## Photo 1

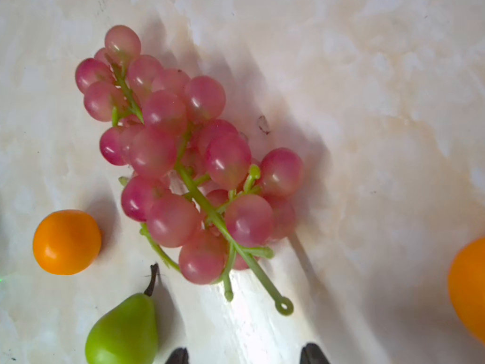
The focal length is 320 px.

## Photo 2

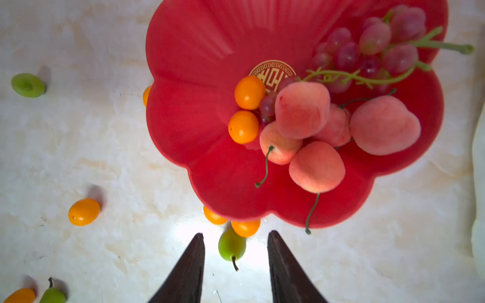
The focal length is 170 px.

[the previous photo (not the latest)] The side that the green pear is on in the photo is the left.
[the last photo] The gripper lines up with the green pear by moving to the left.
